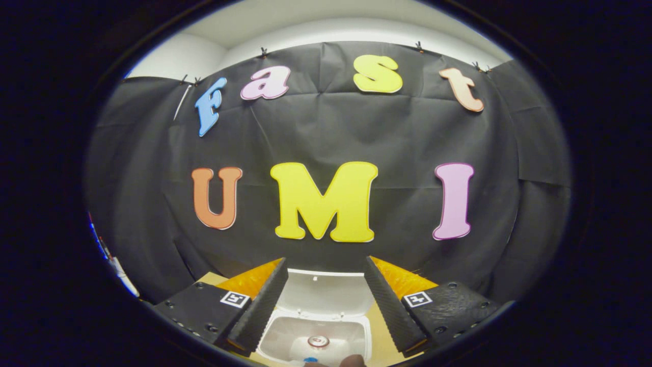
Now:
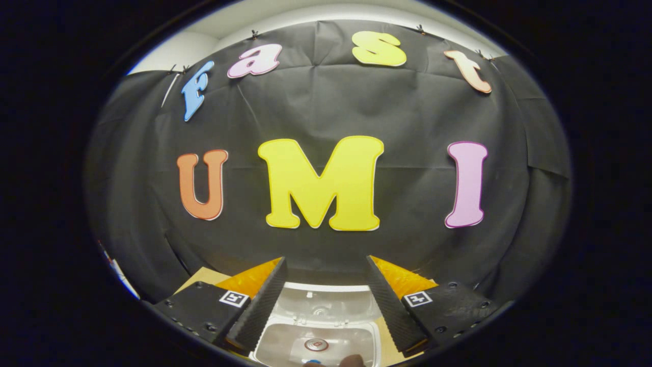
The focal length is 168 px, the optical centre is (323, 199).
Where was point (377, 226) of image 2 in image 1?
[372, 238]
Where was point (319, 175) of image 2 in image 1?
[323, 195]
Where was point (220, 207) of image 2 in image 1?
[233, 218]
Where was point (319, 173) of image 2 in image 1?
[322, 193]
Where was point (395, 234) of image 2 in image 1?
[388, 245]
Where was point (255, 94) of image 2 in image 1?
[267, 118]
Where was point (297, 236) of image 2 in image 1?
[302, 245]
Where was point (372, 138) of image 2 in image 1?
[368, 164]
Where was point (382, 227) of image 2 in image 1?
[376, 239]
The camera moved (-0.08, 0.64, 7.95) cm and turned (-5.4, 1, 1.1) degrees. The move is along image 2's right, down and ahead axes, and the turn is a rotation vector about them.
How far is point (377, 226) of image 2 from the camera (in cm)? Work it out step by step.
Same point in image 1: (372, 238)
Lens distortion: too large to triangulate
Depth ≈ 44.2 cm
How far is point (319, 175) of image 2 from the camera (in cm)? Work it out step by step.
Same point in image 1: (323, 195)
Lens distortion: small
Corrected for the turn = (323, 195) rotated by (5.4, -1, -1.1) degrees = (320, 179)
Shift in y = 179 - 175 = 4 px, too small to triangulate
Depth ≈ 43.2 cm
